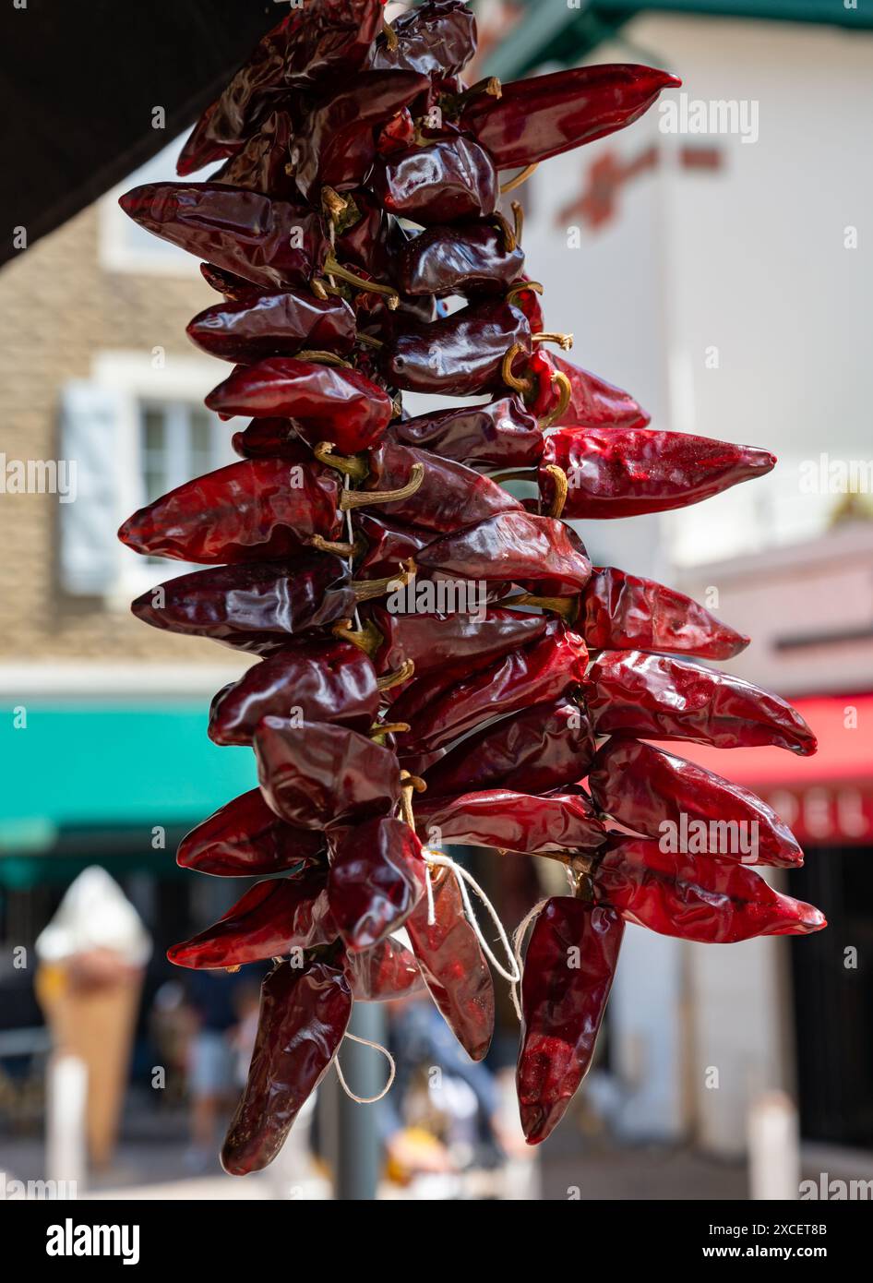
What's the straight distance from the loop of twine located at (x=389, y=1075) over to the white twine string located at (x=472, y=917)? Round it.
Straight line: 12 centimetres.
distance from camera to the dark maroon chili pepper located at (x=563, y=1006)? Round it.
Depth: 97 centimetres.
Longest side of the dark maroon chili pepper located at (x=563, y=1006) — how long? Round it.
Maybe 12 centimetres.
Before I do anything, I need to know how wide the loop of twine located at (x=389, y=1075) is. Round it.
Approximately 3 centimetres.
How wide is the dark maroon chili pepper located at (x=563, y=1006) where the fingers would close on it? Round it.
The dark maroon chili pepper located at (x=563, y=1006): about 4 centimetres.
